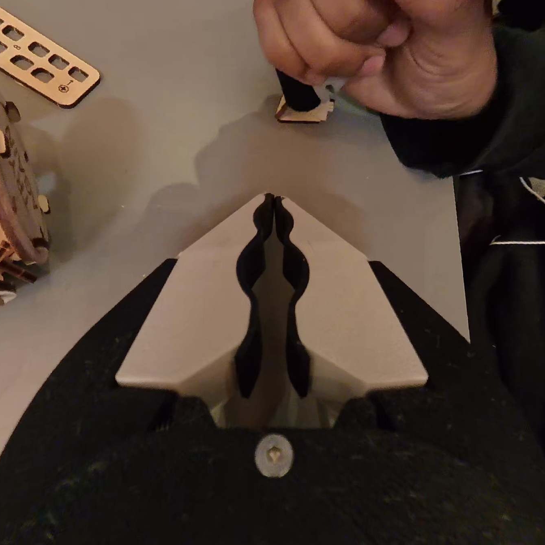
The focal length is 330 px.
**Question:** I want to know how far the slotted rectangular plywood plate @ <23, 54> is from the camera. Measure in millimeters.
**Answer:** 134

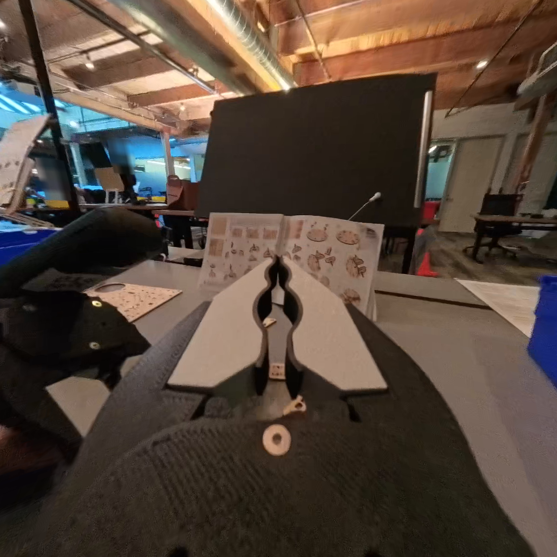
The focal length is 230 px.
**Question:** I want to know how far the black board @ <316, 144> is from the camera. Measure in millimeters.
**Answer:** 464

